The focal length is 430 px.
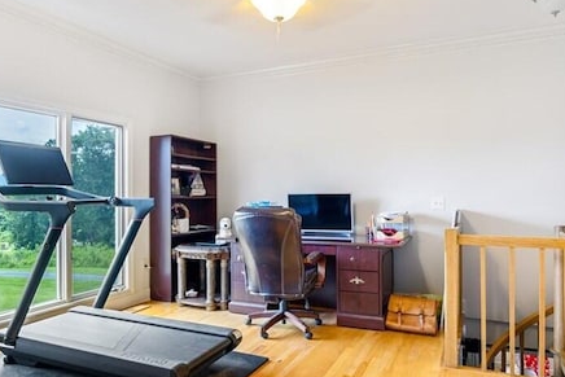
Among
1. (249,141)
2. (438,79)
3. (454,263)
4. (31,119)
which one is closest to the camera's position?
(454,263)

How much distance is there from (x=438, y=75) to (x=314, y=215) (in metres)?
1.85

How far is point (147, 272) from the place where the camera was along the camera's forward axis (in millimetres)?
4658

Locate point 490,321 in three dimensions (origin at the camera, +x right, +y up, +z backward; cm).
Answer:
(200, -129, -414)

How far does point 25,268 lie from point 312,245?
8.09 feet

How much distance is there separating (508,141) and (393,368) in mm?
2424

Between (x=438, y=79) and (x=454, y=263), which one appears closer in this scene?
(x=454, y=263)

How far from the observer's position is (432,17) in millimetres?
3664

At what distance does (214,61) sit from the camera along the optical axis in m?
4.80

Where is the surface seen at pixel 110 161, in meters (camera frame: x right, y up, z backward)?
(-1.74, 0.27, -4.34)

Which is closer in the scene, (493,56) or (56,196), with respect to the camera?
(56,196)

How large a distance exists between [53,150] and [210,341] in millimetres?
1780

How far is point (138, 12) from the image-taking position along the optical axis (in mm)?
3499

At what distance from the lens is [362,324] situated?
3.77 m

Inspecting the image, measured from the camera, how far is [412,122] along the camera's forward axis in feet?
14.5

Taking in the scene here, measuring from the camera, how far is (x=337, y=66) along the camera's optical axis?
4731 mm

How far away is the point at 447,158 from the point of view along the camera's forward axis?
4.26 meters

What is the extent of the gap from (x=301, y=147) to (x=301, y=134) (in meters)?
0.15

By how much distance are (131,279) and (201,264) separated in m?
0.77

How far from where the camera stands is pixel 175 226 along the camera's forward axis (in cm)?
471

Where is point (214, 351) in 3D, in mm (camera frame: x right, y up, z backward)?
(-428, -1026, -2658)

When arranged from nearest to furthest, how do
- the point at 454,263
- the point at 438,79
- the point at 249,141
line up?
the point at 454,263 < the point at 438,79 < the point at 249,141

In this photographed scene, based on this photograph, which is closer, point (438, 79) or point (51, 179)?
point (51, 179)
